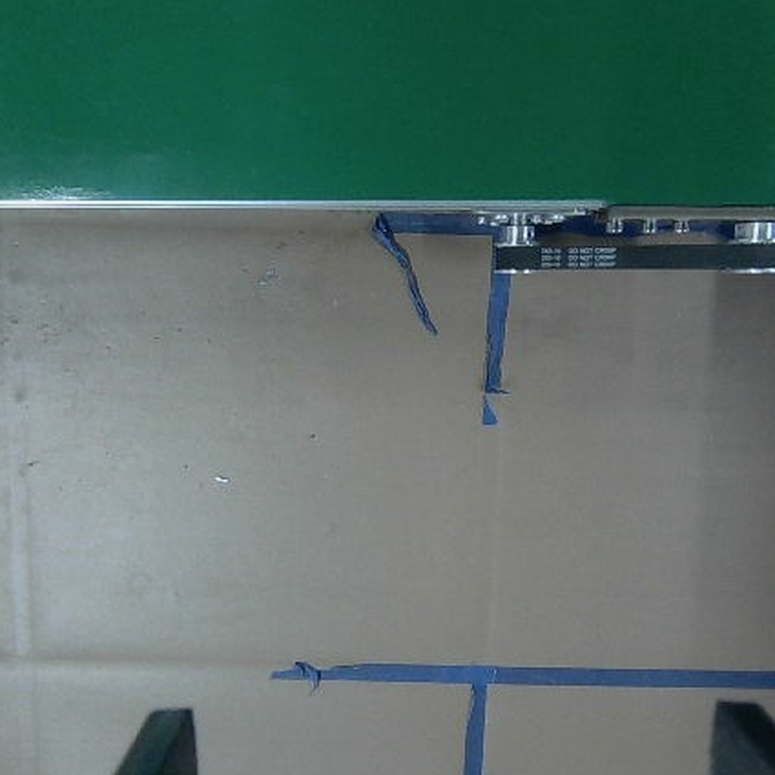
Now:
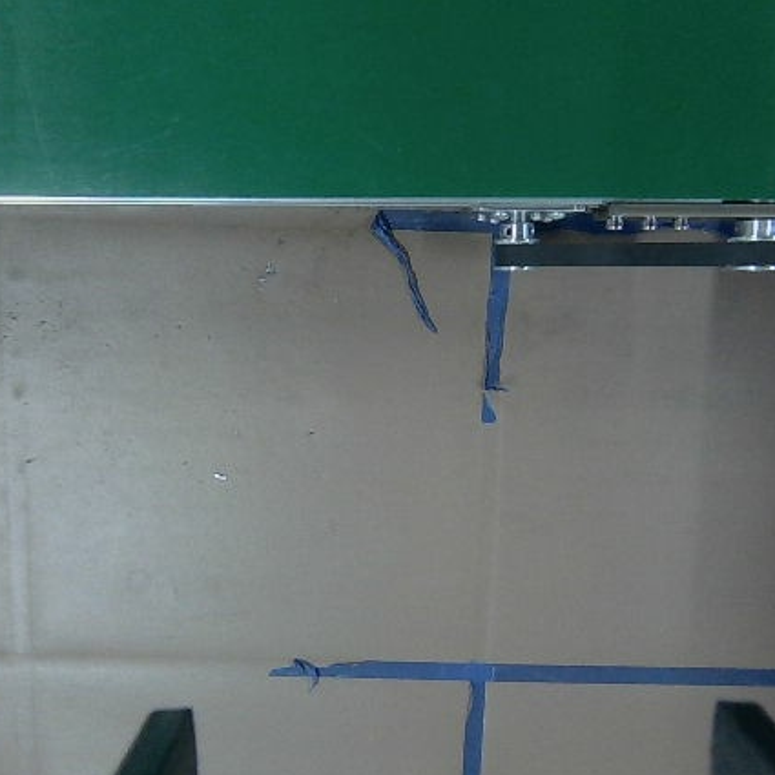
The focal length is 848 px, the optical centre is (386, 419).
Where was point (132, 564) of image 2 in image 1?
[133, 567]
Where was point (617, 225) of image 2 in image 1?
[617, 228]
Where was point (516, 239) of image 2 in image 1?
[517, 242]
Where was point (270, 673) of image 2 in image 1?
[272, 676]
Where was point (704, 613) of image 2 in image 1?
[706, 615]
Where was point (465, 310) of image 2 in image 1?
[466, 313]
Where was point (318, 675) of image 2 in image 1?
[319, 678]
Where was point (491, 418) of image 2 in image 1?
[492, 421]
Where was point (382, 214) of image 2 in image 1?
[382, 217]
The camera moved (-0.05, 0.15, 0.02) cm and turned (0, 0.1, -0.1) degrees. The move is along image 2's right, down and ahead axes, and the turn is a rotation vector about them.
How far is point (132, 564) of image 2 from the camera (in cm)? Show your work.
Same point in image 1: (133, 567)
Lens distortion: small
With the camera's turn undone = (133, 567) rotated by (0, -0.1, 0.1) degrees = (131, 567)
Parallax in y = 567 − 564 = 3 px, too small to triangulate
Estimated depth ≈ 45.2 cm
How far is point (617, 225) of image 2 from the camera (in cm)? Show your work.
Same point in image 1: (617, 228)
Lens distortion: small
With the camera's turn undone = (617, 228) rotated by (0, -0.1, 0.1) degrees = (616, 228)
Parallax in y = 228 − 225 = 3 px, too small to triangulate
Estimated depth ≈ 36.2 cm
